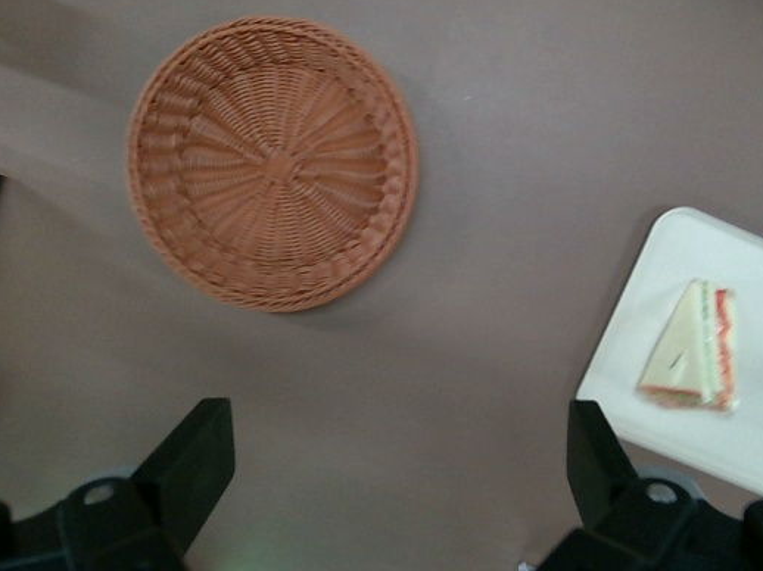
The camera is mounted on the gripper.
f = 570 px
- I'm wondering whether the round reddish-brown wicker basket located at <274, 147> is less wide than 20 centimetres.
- no
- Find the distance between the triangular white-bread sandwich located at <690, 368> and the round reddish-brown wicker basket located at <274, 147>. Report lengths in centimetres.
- 49 centimetres
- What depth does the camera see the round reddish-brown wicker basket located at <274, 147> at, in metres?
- 0.61 metres
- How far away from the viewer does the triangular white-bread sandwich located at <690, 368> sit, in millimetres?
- 578 millimetres
